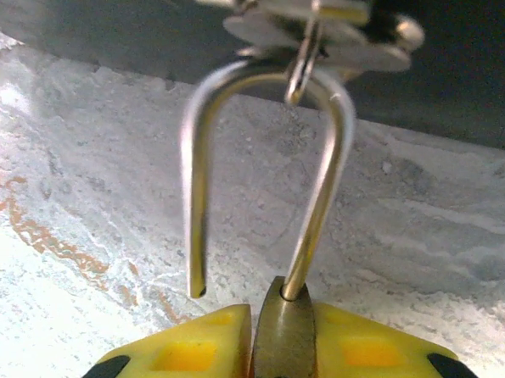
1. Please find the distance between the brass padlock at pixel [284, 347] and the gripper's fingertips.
2.0 centimetres.
